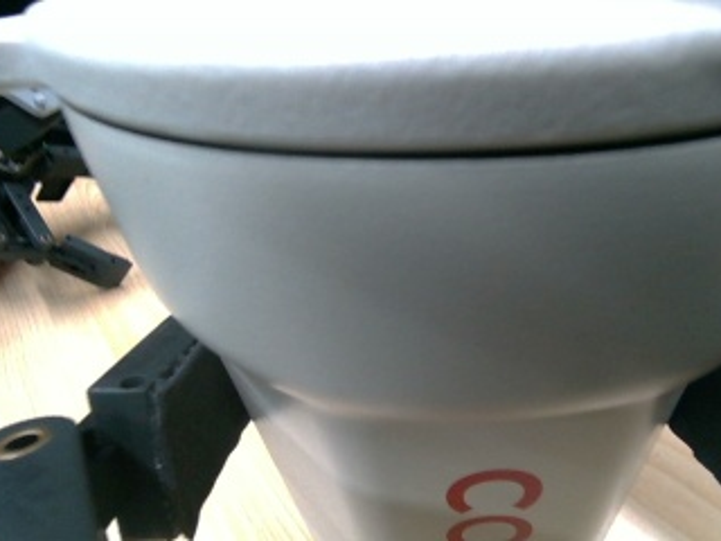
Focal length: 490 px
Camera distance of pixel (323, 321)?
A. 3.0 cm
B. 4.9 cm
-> B
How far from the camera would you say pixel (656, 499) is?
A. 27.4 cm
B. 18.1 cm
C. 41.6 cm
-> B
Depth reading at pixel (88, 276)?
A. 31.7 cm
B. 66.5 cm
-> A
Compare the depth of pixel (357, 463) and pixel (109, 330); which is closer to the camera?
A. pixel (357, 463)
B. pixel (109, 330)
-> A
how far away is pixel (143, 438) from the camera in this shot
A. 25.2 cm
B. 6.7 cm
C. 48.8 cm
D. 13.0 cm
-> B
